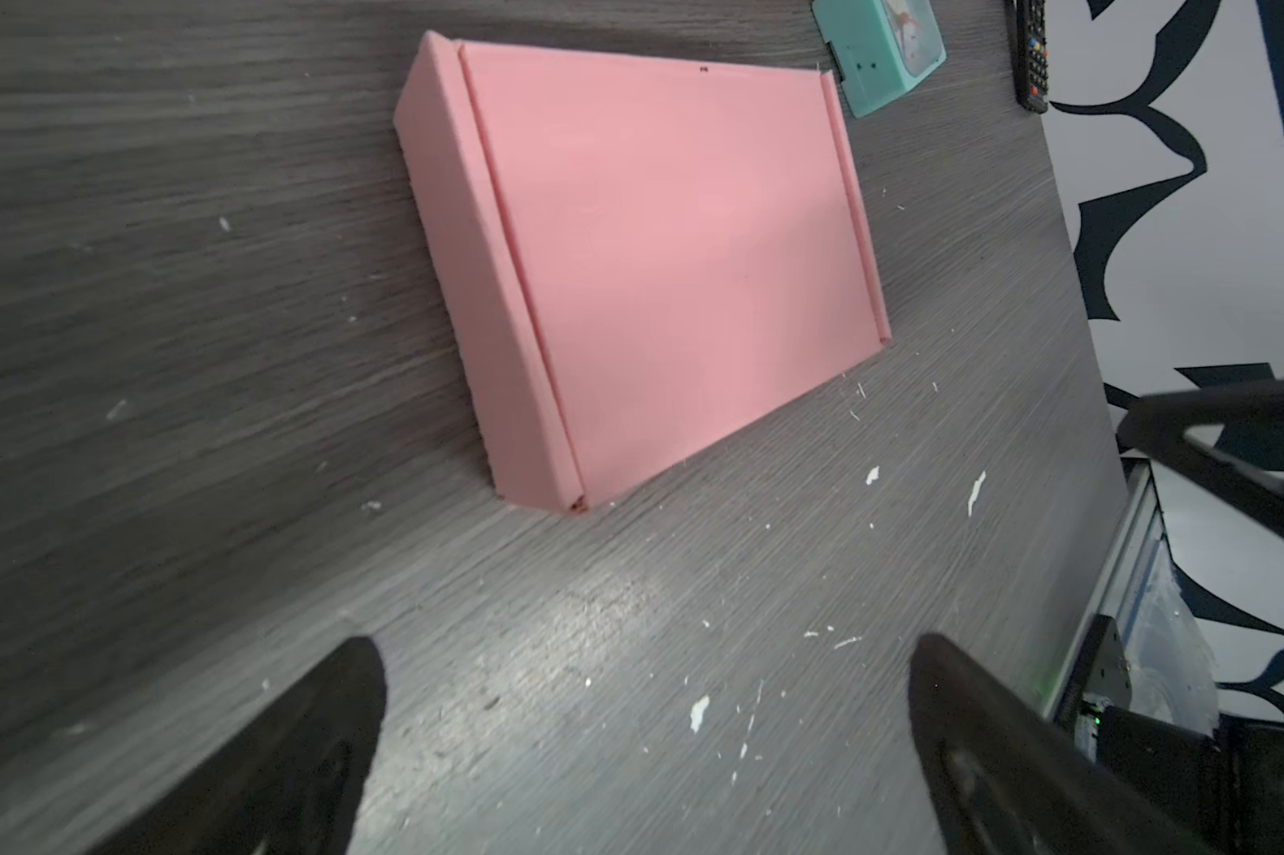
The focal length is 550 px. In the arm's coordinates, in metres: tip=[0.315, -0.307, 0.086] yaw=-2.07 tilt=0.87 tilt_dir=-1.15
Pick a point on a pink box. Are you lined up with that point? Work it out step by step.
Pink box: at (639, 196)
Where the gripper would land if lowered straight down: (481, 596)
Gap right in the picture ≈ 0.019 m
Gap up in the picture ≈ 0.098 m
Picture right, in the arm's axes = (cos(yaw), sin(yaw)) = (cos(-2.07), sin(-2.07)) = (-0.479, -0.878)
Picture up, in the arm's axes = (-sin(yaw), cos(yaw)) = (0.878, -0.479)
Move = gap right × picture right + gap up × picture up = 0.019 × (-0.479, -0.878) + 0.098 × (0.878, -0.479) = (0.077, -0.064) m
Target = tip + move = (0.315, -0.307) + (0.077, -0.064) = (0.392, -0.371) m
Distance to move = √(0.077² + (-0.064)²) = 0.100 m
Lined up (within 0.02 m)? 0.100 ≥ 0.02, so no
